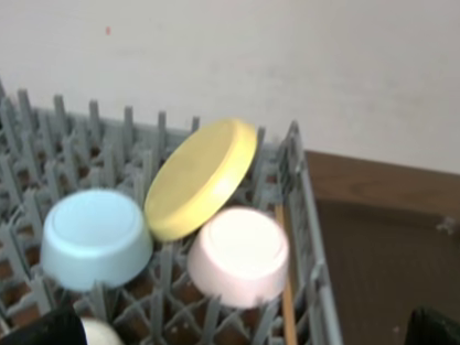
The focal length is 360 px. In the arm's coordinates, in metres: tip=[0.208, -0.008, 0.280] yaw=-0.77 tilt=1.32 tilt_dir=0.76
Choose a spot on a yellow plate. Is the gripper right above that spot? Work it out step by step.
Yellow plate: pixel (204, 170)
Where the gripper would land: below the picture
Gap right in the picture ≈ -0.013 m
Gap up in the picture ≈ 0.273 m
Picture right, in the arm's axes = (cos(yaw), sin(yaw)) = (cos(-0.77), sin(-0.77)) = (0.718, -0.696)
Picture up, in the arm's axes = (-sin(yaw), cos(yaw)) = (0.696, 0.718)
Move = gap right * picture right + gap up * picture up = -0.013 * (0.718, -0.696) + 0.273 * (0.696, 0.718) = (0.181, 0.205) m
Goal = tip + move = (0.208, -0.008) + (0.181, 0.205) = (0.389, 0.197) m
Distance to move = sqrt(0.181^2 + 0.205^2) = 0.273 m
Lined up (within 0.02 m)? 0.273 >= 0.02, so no
